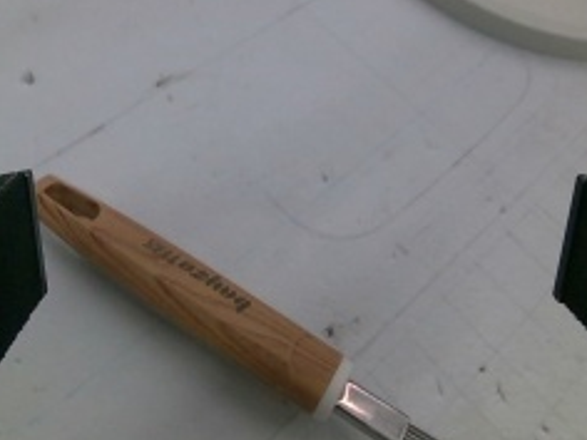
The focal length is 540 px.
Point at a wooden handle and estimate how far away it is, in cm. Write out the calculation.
Pixel: (177, 284)
Edges: (170, 317), (204, 265)
Apparent size = √((204 - 170)² + (317 - 265)²) = 62 px
Actual size ≈ 1.9 cm
Depth = focal length · actual size / apparent size = 540 · 1.9 / 62 = 16.5 cm
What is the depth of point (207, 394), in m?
0.166
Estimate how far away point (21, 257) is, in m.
0.086
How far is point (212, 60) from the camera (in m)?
0.231
